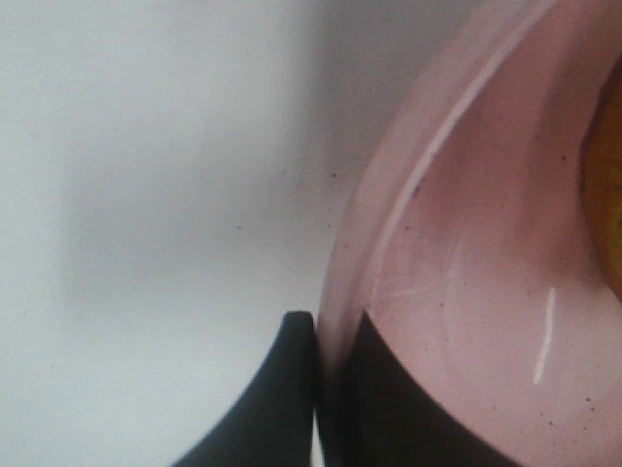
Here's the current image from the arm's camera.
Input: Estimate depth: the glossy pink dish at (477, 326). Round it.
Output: 13 centimetres.
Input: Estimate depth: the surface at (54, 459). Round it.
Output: 18 centimetres.
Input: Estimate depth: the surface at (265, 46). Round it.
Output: 14 centimetres.
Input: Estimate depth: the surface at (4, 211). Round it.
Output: 14 centimetres.
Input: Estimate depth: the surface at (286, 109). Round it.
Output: 15 centimetres.
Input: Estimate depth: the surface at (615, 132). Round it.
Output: 12 centimetres.
